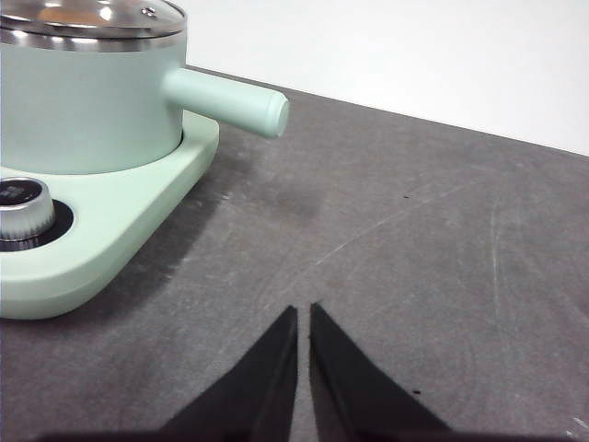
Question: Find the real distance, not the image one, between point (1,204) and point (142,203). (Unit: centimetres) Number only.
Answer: 7.5

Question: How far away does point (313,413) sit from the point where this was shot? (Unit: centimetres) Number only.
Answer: 22.7

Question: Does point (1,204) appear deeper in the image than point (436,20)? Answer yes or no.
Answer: no

